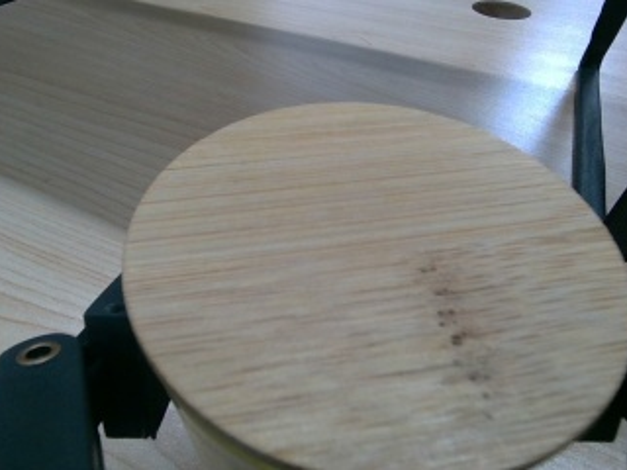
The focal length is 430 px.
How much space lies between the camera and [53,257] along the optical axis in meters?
0.16

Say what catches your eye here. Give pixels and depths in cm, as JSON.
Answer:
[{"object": "lid", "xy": [379, 284], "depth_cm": 5.1}]

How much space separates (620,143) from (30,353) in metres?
0.28

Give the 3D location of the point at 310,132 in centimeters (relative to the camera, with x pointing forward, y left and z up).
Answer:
(7.1, 0.1, 1.7)

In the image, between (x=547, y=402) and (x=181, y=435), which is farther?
(x=181, y=435)

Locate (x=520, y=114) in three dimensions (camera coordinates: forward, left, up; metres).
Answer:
(0.249, -0.120, 0.070)

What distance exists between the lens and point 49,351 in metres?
0.07

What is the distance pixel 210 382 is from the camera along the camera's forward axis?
0.138ft

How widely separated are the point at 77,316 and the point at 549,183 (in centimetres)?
14.4

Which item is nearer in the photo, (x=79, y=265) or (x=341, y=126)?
(x=341, y=126)

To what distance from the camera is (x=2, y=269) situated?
0.512ft

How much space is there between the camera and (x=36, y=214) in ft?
0.58

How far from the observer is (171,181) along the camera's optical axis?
61 mm

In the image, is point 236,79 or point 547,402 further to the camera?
point 236,79

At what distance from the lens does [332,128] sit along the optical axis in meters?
0.07

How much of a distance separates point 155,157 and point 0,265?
0.268 ft

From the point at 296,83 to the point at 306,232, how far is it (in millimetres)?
231

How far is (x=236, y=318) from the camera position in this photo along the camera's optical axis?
4.7 centimetres
